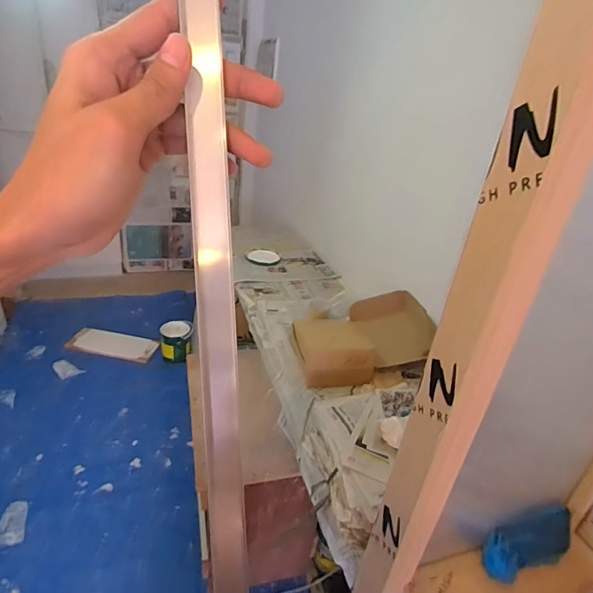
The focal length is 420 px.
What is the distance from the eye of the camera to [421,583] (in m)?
0.778

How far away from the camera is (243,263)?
2175 millimetres

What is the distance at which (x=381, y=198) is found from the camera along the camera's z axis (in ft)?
6.646

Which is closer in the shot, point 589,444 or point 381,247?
point 589,444

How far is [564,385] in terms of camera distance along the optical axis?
90.3cm

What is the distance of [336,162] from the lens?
237.3cm

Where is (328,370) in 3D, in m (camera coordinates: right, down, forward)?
(0.099, 0.231, 1.312)

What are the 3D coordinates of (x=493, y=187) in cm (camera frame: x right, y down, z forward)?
(20.5, -11.3, 44.0)

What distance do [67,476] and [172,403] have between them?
0.616m

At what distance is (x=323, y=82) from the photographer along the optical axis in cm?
244.8

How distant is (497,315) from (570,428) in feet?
1.967

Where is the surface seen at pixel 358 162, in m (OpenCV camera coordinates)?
(0.323, -0.705, 2.208)

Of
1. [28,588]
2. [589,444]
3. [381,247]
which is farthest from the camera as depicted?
[381,247]

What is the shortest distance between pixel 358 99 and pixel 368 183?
471 mm

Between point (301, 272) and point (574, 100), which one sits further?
point (301, 272)

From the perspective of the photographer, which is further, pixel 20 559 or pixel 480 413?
pixel 20 559

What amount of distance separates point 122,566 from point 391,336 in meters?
1.328

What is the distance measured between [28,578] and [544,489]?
171.6 cm

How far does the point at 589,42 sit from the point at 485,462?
104.1cm

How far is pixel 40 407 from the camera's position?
2.257 m

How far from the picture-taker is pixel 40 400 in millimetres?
2307

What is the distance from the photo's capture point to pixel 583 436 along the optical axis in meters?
0.843

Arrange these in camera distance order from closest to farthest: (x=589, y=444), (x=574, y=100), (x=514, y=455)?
(x=574, y=100) → (x=589, y=444) → (x=514, y=455)
